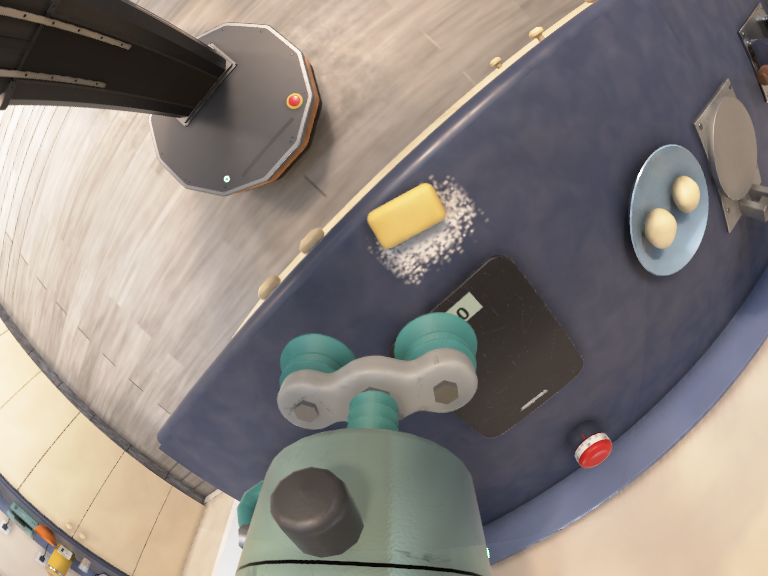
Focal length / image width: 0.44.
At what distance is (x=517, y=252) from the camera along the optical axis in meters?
0.34

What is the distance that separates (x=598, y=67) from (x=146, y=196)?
1522 millimetres

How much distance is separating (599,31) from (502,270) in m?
0.31

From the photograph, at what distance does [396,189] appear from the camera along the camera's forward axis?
1.025 feet

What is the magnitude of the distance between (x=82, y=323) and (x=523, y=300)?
2.10m

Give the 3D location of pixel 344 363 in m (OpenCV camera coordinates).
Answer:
(-0.015, 0.029, 0.128)

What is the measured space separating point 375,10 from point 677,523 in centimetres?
158.8

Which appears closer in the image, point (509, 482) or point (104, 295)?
point (509, 482)

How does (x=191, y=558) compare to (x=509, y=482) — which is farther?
(x=191, y=558)

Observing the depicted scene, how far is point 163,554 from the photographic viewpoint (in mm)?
1242

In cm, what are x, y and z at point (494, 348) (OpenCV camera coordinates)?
(12.5, 6.8, 36.0)

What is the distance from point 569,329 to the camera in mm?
377

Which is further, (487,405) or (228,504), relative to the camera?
(228,504)

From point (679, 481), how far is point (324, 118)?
1.37 metres

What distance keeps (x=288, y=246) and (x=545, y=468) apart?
43.61 inches

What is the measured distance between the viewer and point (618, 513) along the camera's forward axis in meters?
0.38

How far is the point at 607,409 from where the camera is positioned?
439 millimetres

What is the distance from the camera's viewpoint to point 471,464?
1.514 feet

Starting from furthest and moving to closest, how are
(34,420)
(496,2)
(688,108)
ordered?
1. (34,420)
2. (496,2)
3. (688,108)

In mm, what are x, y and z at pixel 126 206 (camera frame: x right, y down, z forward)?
(-1130, -358, 1139)

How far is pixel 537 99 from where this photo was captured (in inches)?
10.98

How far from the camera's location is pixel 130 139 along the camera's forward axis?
1.03m

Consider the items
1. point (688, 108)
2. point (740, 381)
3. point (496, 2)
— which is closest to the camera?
point (688, 108)
